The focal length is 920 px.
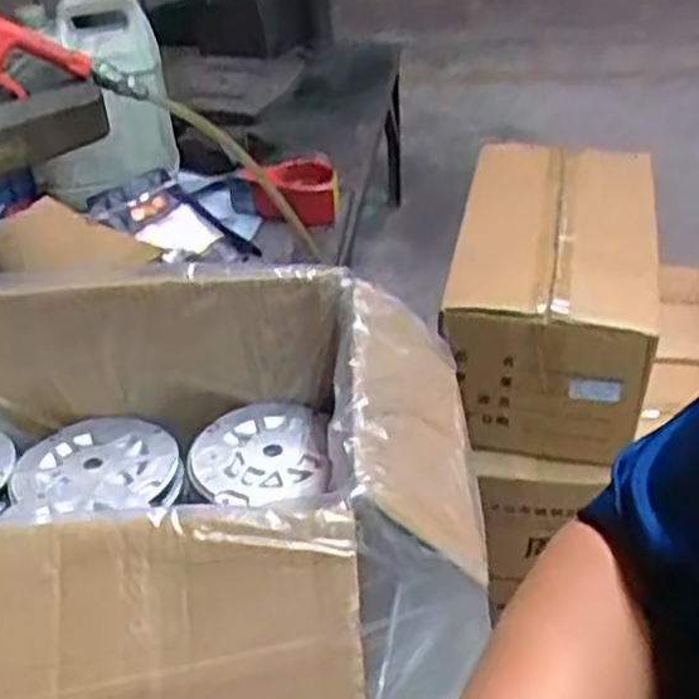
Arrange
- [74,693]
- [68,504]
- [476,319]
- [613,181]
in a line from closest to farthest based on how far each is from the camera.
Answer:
[74,693]
[68,504]
[476,319]
[613,181]

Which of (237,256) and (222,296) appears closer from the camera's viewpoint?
(222,296)

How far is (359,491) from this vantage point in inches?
21.53

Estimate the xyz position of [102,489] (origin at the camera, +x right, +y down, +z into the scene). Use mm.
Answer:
(-196, 111, 728)

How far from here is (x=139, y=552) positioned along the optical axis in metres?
0.542

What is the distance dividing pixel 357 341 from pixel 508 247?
0.544 m

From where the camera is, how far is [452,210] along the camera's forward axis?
7.927ft

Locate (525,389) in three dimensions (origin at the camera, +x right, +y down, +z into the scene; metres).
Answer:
(0.209, 0.048, 1.097)

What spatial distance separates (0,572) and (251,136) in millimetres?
1092

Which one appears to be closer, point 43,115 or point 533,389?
point 43,115

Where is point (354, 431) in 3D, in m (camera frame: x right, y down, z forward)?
(0.003, 0.052, 0.591)

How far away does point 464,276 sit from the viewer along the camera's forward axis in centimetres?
109.9

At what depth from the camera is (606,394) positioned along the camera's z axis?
1066 millimetres

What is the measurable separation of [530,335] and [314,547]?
1.915 feet

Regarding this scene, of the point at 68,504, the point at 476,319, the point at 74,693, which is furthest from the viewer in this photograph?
the point at 476,319

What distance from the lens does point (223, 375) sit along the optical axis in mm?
755

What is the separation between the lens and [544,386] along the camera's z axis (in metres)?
1.084

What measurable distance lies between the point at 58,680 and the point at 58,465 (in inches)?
10.53

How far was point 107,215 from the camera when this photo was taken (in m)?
1.095

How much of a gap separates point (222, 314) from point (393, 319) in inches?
5.31

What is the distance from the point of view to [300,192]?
1.147m

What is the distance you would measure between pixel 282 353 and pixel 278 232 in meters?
0.447

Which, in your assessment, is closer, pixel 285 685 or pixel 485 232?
pixel 285 685
